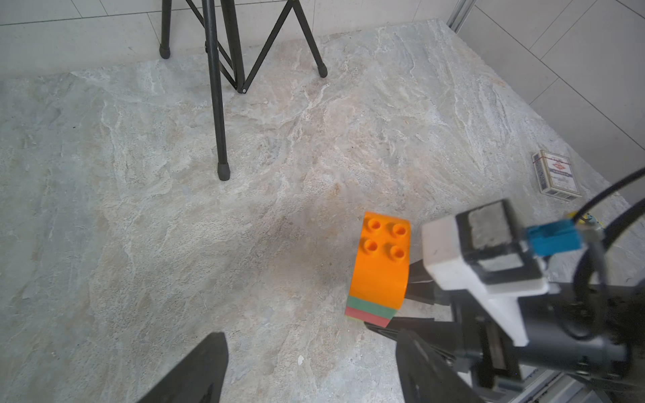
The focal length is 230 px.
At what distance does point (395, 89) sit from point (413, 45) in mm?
184

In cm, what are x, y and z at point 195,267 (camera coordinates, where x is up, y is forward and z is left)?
(-6.6, 28.8, 15.1)

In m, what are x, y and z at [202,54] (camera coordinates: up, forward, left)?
(0.297, 0.454, 0.224)

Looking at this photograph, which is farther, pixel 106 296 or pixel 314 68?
pixel 314 68

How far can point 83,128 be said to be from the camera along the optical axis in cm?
35.1

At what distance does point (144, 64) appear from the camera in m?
0.42

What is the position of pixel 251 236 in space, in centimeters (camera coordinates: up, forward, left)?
(-3.2, 31.3, 8.7)

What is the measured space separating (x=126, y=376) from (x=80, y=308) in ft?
0.30

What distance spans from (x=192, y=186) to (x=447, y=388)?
35.5 cm

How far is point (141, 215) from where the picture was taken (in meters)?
0.31

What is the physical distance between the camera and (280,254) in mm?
309

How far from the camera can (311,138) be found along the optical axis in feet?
1.31

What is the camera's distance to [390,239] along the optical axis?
0.13 m

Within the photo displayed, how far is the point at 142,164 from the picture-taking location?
0.34m

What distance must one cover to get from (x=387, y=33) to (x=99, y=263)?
729 mm

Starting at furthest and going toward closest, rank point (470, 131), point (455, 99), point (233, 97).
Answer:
point (455, 99), point (470, 131), point (233, 97)

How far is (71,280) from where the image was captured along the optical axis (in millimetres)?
265

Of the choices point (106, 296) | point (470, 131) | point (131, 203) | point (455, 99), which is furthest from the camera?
point (455, 99)

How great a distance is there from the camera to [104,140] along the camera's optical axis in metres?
0.35

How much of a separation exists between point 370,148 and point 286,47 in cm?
29.9

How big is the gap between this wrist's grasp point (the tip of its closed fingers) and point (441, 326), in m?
0.11

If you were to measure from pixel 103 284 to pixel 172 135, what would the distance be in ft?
0.73

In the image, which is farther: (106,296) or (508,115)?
(508,115)

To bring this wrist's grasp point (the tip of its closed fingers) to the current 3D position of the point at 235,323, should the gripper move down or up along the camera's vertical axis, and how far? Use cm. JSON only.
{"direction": "down", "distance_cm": 7.3}

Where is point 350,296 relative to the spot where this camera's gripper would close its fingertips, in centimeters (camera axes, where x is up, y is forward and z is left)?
(0.2, 4.3, -2.3)

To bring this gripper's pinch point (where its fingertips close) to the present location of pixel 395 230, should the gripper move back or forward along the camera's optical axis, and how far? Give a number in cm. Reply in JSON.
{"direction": "forward", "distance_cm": 3.6}
